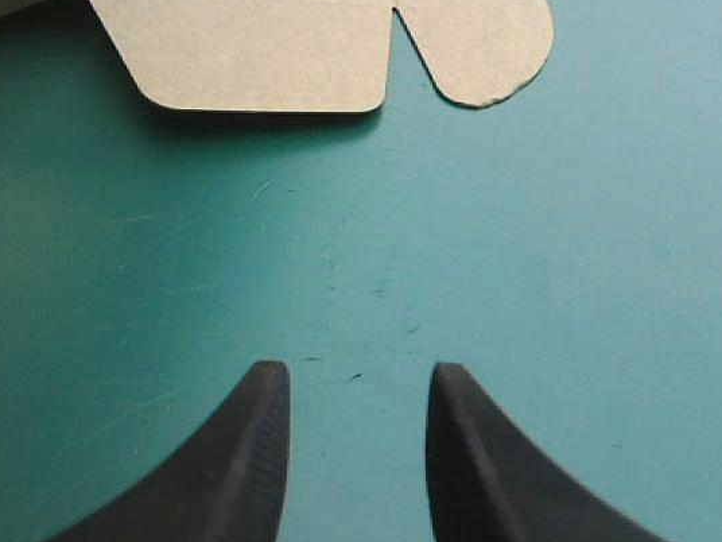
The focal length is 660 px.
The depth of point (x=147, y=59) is 33 cm.
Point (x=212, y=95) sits 33 cm from the camera.
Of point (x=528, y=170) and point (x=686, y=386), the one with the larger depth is point (x=528, y=170).
